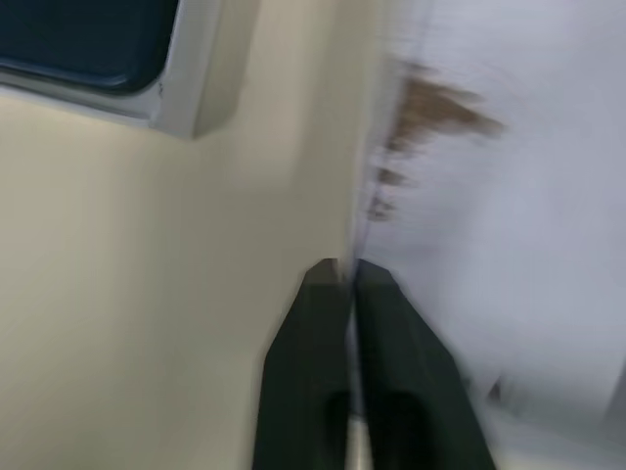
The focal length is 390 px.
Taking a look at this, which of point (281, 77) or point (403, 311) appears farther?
point (281, 77)

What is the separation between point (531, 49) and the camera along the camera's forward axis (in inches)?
3.64

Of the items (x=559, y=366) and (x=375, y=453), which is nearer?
(x=375, y=453)

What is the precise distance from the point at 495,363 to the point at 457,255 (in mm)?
32

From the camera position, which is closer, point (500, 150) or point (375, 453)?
point (375, 453)

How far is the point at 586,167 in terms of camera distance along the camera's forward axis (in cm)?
9.7

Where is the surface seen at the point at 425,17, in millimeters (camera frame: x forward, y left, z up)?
(88, -27, 50)

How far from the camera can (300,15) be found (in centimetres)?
12.4

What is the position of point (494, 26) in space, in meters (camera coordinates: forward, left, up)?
(0.091, -0.044, 0.049)

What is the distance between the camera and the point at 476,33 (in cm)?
9.0

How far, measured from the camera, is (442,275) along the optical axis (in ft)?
0.326

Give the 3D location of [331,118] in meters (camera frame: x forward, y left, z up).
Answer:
(0.125, -0.008, 0.038)

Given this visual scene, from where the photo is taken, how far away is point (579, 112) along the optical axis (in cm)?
9.5

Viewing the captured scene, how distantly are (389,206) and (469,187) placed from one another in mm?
21

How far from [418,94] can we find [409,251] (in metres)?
0.038

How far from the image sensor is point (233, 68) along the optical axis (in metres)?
0.126

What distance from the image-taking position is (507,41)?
0.091m

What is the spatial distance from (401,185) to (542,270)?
4.5 cm

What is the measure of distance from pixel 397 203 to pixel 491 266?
3.1cm

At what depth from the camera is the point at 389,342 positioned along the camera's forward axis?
6.8cm

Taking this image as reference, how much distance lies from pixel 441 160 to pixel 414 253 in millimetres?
24
